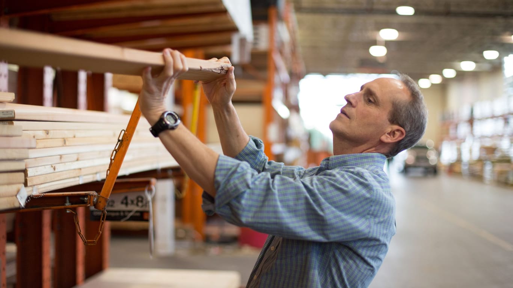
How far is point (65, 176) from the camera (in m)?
1.539
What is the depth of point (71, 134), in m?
1.583
